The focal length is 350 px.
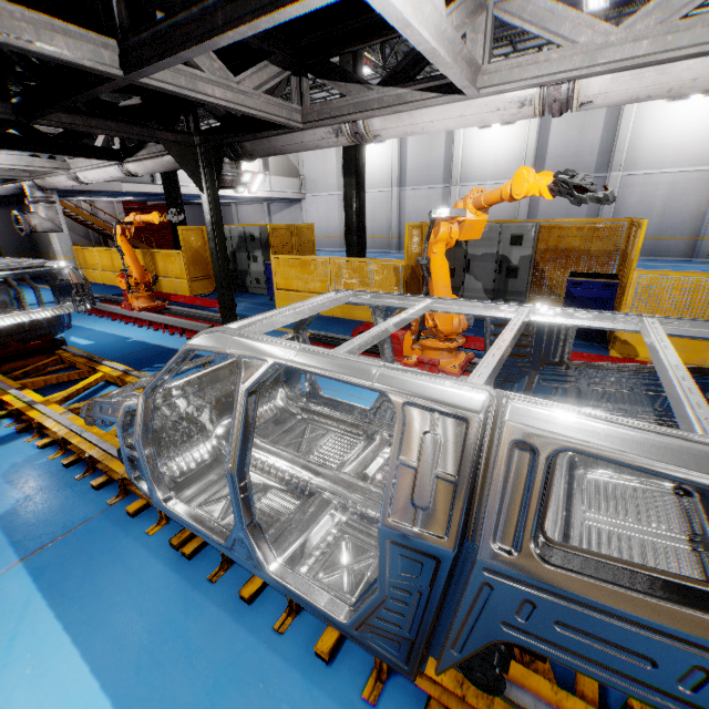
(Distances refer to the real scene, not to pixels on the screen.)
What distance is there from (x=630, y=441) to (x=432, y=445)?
21.9 inches

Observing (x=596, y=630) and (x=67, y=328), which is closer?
(x=596, y=630)

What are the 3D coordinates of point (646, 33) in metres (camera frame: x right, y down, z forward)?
(2.06, -2.26, 2.50)

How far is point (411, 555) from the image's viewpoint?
1.30 m

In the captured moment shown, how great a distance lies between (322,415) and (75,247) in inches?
689

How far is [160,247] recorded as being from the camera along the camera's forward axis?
30.8 m

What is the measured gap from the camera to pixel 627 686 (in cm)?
101

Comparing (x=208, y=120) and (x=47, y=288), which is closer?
(x=47, y=288)

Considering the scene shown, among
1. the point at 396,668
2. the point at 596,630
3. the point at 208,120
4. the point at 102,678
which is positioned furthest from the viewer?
the point at 208,120

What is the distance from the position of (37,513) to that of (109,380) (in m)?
2.87

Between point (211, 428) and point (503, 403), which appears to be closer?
point (503, 403)

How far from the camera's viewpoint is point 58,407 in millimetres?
4570

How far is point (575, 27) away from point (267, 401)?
4.19 m

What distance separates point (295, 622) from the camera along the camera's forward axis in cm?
227

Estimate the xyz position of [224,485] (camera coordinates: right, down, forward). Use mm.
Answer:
(-1093, 1102, 2977)

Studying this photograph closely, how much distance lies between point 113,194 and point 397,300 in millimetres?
23291

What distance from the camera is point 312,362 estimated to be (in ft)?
5.08

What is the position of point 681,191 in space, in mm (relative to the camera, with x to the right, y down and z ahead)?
(15352, -7663, 16625)

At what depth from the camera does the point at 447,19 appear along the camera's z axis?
241 cm

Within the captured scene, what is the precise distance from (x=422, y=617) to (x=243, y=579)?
66.6 inches

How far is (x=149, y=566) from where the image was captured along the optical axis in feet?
8.74

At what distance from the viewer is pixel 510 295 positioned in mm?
8023

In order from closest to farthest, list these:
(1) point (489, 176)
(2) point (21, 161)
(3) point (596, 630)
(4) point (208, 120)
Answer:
(3) point (596, 630)
(2) point (21, 161)
(1) point (489, 176)
(4) point (208, 120)
